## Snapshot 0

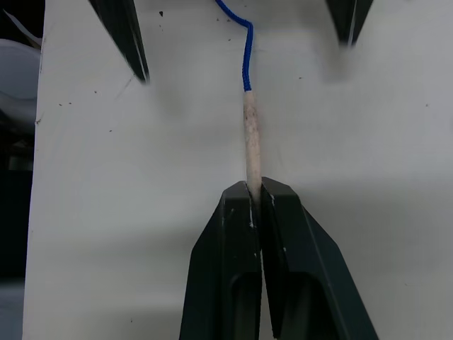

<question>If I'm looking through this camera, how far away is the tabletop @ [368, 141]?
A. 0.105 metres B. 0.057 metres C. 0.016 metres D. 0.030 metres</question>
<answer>A. 0.105 metres</answer>
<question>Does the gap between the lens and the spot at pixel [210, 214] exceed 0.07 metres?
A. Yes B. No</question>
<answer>A. Yes</answer>
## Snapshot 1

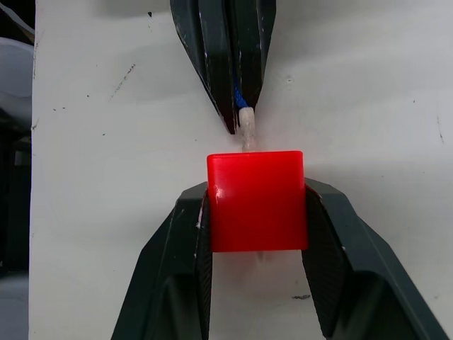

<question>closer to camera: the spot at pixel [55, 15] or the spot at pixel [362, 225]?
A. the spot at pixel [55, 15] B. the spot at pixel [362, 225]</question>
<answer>B. the spot at pixel [362, 225]</answer>
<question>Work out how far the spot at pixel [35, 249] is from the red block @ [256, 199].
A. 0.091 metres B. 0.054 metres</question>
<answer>A. 0.091 metres</answer>
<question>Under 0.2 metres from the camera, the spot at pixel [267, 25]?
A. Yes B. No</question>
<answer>A. Yes</answer>
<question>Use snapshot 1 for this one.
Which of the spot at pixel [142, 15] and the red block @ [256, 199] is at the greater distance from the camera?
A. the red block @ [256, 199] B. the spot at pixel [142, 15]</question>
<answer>B. the spot at pixel [142, 15]</answer>
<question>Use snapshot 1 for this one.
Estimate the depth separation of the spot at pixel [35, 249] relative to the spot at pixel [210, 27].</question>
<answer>0.022 metres</answer>
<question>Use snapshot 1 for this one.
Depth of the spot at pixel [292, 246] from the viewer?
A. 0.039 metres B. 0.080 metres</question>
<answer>B. 0.080 metres</answer>
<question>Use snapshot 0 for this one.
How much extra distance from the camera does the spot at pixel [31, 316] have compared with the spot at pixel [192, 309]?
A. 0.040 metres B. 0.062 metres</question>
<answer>A. 0.040 metres</answer>
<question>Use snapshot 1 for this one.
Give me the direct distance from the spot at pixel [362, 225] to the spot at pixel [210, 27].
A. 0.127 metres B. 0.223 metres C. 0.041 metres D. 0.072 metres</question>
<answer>D. 0.072 metres</answer>
